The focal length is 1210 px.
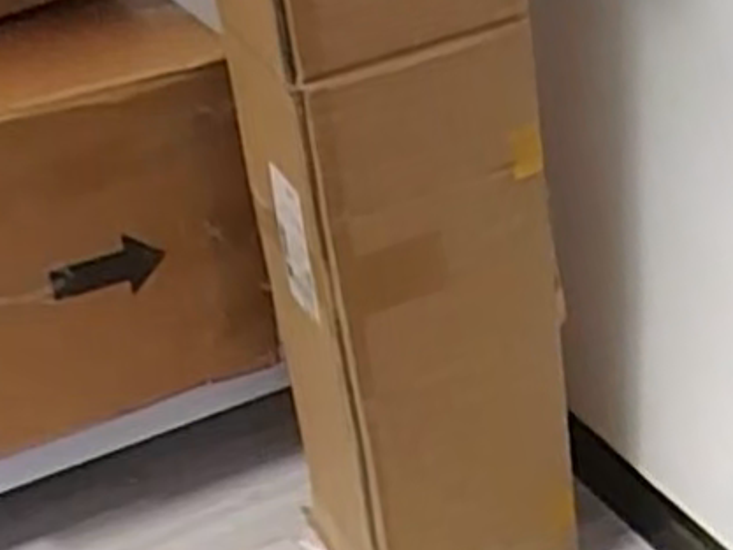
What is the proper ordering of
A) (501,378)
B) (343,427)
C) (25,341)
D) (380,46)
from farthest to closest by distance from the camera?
(343,427) > (25,341) > (501,378) > (380,46)

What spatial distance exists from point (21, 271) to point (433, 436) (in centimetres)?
39.5

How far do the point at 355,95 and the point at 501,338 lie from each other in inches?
9.79

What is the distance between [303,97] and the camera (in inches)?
33.45

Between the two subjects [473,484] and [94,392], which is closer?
[473,484]

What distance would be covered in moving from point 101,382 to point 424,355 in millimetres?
356

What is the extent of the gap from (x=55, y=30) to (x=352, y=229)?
1.328ft

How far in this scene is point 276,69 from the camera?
2.952 ft

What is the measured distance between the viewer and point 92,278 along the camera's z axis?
1.128m

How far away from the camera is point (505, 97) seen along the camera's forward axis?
916 mm

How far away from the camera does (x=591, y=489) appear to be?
1.225m

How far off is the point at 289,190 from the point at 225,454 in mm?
465

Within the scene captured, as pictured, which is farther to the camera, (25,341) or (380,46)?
(25,341)

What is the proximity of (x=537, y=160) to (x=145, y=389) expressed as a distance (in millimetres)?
463

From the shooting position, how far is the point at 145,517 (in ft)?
4.233

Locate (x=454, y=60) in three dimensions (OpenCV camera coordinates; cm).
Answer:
(6.6, -16.0, 89.4)

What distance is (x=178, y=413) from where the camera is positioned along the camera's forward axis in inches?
49.19

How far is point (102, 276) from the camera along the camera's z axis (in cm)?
113.2

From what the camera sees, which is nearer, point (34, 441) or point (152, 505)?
point (34, 441)

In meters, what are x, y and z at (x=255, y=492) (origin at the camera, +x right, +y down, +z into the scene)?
(-0.117, 0.231, 1.293)

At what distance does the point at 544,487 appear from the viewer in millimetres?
1064

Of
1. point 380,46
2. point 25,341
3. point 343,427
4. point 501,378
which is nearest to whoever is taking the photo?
point 380,46

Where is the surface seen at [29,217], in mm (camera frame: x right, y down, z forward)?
(-296, -51, 1075)
